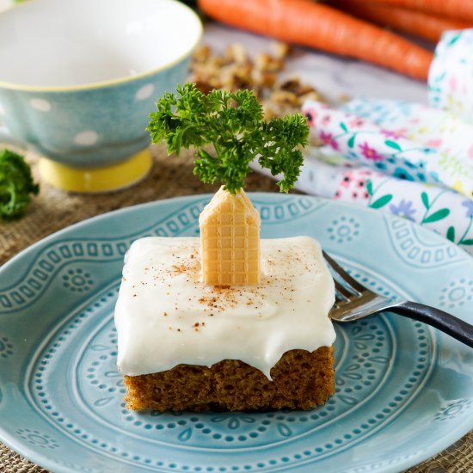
### How much jaw opening does the slice of cake near (226, 278) require?
I'd put it at 7.2 cm.

### hmm, the yellow bowl base or the slice of cake near (226, 278), which one is actually larger
bigger is the slice of cake

### how long the parsley sprig near (230, 135) in real life
It measures roughly 5.3 cm.

### Say the depth of the cream cheese frosting.
Somewhere near 38.2 cm.

### Could you estimate how far the slice of cake near (226, 278) is from the camera?
The camera is 39.6 cm from the slice of cake near (226, 278).

### Need to know how long the cream cheese frosting is before moving on.
Roughly 7.5 cm at its longest.

### What is the maximum extent of the brown cake layer?
Approximately 7.1 cm.

